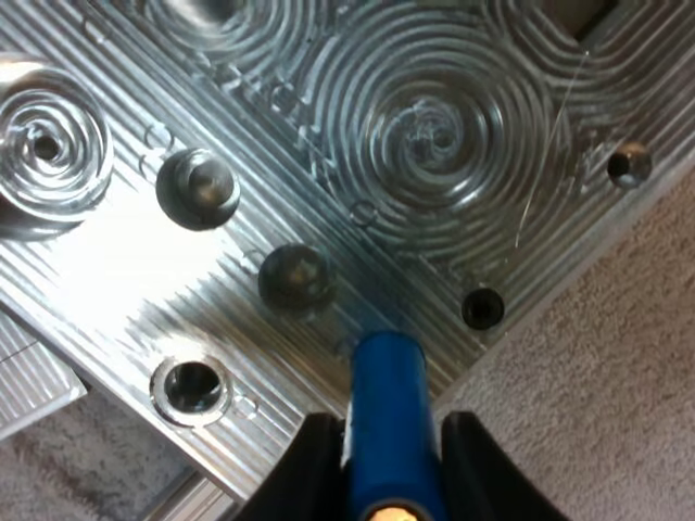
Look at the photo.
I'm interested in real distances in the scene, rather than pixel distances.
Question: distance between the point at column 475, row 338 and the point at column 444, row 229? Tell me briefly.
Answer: Close to 1 in.

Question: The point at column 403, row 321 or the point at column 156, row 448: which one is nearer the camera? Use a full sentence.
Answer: The point at column 403, row 321 is closer to the camera.

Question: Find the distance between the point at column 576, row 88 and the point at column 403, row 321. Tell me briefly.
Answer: Straight line: 3 in.

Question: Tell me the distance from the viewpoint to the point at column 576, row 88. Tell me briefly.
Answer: It's 6 in away.

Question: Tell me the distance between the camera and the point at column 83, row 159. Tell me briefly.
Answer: I'd estimate 6 in.

